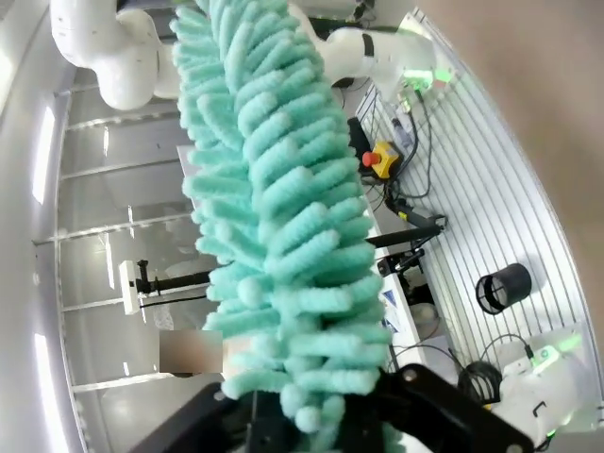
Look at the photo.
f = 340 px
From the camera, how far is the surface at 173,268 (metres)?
2.62 meters.

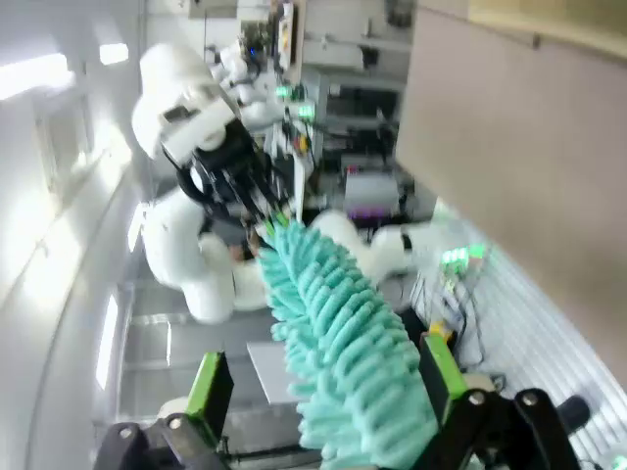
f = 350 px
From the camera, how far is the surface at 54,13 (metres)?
1.68 meters.

